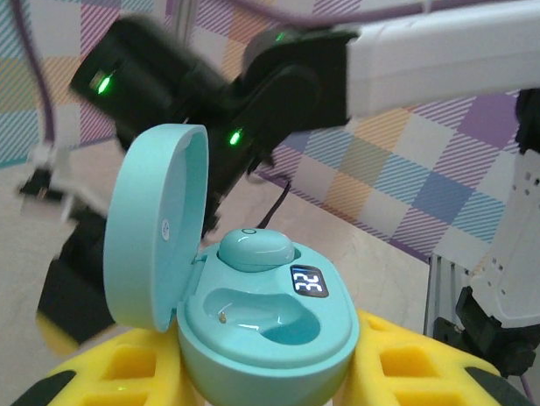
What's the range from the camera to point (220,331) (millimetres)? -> 63
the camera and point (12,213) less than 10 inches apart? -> no
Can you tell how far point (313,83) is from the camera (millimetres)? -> 196
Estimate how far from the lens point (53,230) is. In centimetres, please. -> 48.0
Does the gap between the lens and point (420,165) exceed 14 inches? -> yes
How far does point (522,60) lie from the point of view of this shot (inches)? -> 8.7
